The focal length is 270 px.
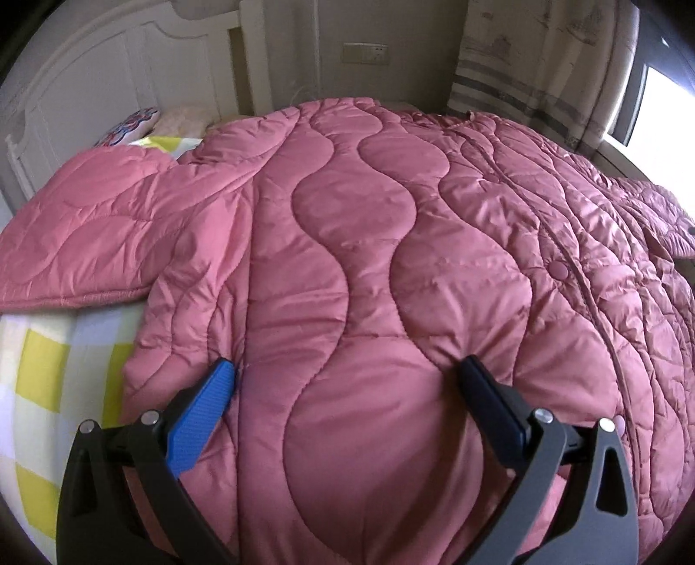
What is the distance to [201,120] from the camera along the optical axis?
0.729m

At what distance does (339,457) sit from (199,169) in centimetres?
19.4

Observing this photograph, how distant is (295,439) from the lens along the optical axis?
0.086 m

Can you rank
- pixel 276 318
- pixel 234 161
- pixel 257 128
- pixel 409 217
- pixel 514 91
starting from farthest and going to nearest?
pixel 514 91 → pixel 257 128 → pixel 234 161 → pixel 409 217 → pixel 276 318

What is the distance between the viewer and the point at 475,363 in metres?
0.094

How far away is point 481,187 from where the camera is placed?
0.581 feet

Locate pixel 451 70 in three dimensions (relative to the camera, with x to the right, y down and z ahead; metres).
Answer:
(0.455, -0.947, 0.823)

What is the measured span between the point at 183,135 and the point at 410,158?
83.9 centimetres

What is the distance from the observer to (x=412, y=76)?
0.851 meters

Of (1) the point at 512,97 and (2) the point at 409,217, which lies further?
(1) the point at 512,97

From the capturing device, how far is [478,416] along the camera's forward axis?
3.23 inches

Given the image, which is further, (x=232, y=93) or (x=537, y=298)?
(x=232, y=93)

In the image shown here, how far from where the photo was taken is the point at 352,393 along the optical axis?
9.5cm

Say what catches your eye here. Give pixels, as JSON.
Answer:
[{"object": "bright window", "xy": [664, 108]}, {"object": "wall socket plate", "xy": [365, 53]}, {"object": "white panelled headboard", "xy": [100, 73]}, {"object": "striped curtain", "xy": [534, 65]}, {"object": "bed sheet", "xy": [47, 370]}]

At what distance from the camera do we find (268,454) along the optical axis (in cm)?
8.2

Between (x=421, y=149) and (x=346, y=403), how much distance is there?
0.693 ft

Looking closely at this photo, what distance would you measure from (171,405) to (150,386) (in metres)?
0.029

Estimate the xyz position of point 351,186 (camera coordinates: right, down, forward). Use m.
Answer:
(0.002, -0.064, 0.162)
